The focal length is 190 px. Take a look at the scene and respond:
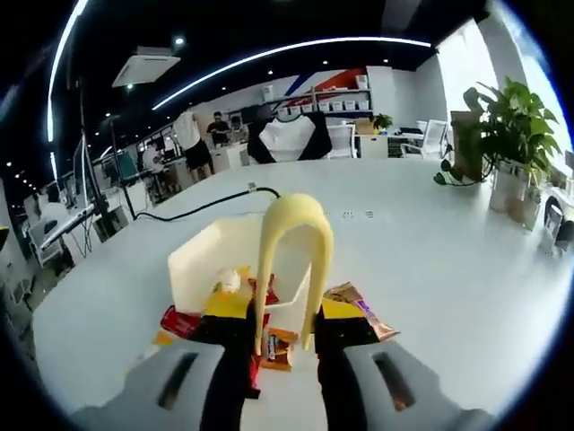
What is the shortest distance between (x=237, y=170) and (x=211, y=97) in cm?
534.3

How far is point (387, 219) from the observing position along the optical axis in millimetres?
298

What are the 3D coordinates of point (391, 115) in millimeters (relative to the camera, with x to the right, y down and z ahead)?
(2521, -2325, 3484)

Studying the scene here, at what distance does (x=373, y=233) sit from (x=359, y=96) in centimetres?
474.5

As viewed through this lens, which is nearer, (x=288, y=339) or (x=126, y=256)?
(x=288, y=339)

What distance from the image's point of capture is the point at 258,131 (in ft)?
3.301

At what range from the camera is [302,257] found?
0.722 ft

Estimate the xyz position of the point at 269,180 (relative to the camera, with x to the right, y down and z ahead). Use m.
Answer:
(-0.051, -0.117, 0.640)

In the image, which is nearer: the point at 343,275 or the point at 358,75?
the point at 343,275

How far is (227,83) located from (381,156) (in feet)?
15.233

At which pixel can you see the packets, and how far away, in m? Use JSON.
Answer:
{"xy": [277, 351], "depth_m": 0.124}

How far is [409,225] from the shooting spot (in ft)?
0.878

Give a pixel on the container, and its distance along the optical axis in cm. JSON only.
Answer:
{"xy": [202, 260], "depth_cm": 26.2}

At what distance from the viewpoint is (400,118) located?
3.431 meters

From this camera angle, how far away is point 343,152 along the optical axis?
2062mm

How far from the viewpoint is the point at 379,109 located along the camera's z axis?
3.524 meters

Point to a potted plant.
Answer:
(502, 135)

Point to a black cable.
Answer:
(215,202)

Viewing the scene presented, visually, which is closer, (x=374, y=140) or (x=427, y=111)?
(x=374, y=140)

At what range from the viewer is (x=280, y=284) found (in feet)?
0.636

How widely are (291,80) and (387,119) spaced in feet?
10.702
